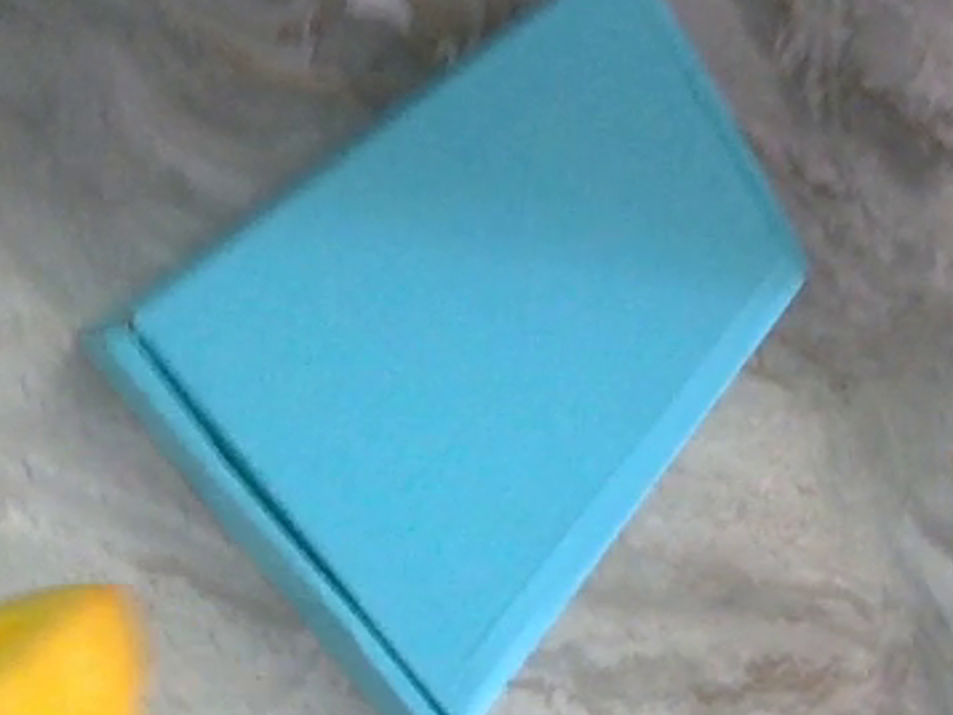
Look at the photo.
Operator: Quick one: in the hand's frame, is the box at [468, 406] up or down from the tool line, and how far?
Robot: 8.3 centimeters down
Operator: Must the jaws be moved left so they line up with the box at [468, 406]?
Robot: yes
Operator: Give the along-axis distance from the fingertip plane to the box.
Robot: 15.8 centimeters
